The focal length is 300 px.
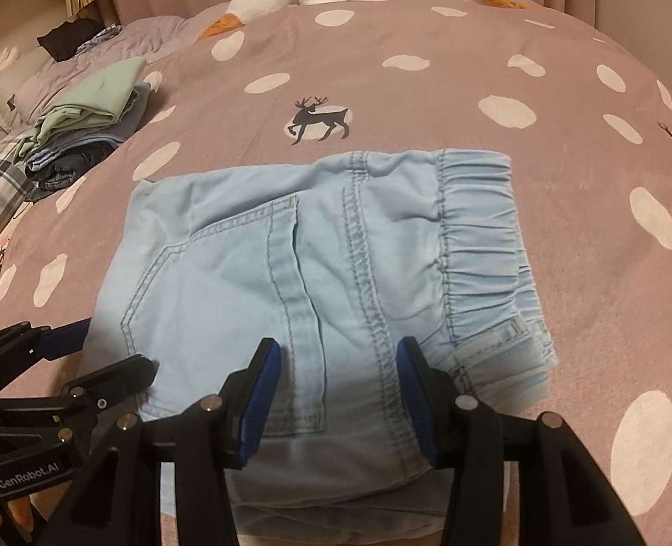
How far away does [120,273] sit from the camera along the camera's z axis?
14.9 centimetres

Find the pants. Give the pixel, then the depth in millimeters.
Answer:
(291, 264), 129 millimeters

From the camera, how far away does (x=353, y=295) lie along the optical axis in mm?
119

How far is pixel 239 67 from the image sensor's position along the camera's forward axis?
40.2cm

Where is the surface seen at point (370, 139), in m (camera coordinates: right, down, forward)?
(0.029, -0.114, 0.234)

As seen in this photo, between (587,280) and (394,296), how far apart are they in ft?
0.418

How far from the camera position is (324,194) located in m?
0.136

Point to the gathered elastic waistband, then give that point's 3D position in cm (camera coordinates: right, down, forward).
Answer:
[481,240], at (5.5, -1.2, 10.3)

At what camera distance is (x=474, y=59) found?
0.322 meters

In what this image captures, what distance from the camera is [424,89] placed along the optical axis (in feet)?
0.924

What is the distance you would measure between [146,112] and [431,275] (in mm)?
586

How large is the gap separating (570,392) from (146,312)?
0.738 feet

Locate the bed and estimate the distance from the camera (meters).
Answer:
[438, 98], 0.264 meters

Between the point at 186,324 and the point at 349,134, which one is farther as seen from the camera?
the point at 349,134

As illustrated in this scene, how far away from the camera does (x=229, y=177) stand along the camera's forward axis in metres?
0.159

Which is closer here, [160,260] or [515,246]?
[515,246]

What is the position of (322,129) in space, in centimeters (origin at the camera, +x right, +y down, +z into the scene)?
(-1.3, -13.5, 25.6)

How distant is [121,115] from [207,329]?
454 millimetres

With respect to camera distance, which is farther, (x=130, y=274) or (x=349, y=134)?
(x=349, y=134)

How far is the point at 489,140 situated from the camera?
21.4 cm
